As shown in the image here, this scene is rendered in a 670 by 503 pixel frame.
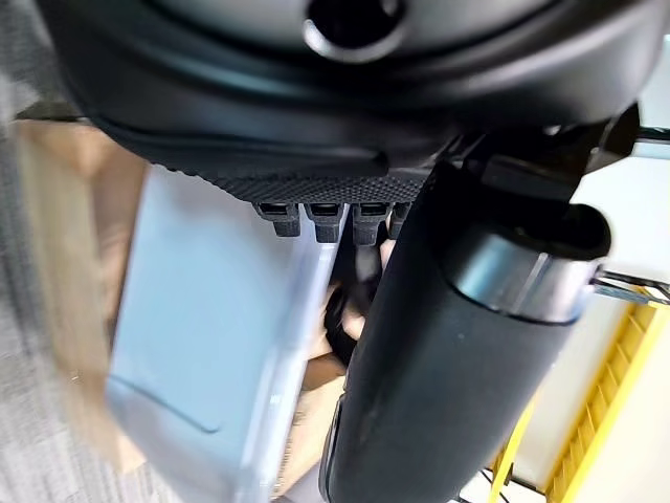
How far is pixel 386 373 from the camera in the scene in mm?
69

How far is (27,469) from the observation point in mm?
561

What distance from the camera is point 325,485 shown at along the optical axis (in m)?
0.109

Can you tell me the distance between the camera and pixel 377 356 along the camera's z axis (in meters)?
0.071

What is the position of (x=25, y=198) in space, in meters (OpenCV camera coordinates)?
(-0.522, -0.105, 0.506)

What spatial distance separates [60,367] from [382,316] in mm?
753

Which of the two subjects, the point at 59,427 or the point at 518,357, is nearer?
the point at 518,357

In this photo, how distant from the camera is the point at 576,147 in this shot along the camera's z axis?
0.049m

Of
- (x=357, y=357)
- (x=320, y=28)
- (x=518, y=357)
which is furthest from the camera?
(x=357, y=357)

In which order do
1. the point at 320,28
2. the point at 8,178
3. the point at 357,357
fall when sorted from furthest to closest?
the point at 8,178
the point at 357,357
the point at 320,28

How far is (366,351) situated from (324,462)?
0.067 m

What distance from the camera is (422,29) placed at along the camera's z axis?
0.036 metres

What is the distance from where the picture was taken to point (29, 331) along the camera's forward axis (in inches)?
20.80

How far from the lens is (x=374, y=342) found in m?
0.072

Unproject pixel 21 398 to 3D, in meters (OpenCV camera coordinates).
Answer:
(-0.564, 0.231, 0.534)

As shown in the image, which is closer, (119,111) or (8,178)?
(119,111)

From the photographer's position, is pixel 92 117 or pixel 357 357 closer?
pixel 92 117

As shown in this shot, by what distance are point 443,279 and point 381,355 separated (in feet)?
0.080

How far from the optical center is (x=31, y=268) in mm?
521

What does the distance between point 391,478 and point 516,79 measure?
9.3cm

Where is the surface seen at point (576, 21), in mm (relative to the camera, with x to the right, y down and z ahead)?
(25, -27, 35)

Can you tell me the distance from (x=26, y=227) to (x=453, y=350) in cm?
70.2

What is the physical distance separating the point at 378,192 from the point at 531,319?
51 millimetres
